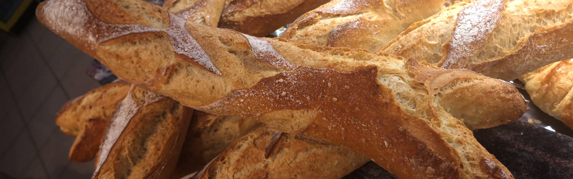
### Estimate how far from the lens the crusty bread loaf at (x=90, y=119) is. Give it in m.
0.425 metres

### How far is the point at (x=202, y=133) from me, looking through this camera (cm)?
37.7 centimetres

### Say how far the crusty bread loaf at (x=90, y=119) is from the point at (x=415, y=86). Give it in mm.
296 millimetres

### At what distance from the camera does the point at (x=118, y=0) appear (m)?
0.323 metres

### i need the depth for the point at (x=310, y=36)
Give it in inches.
13.8 inches

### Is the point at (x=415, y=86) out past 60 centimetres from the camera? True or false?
false

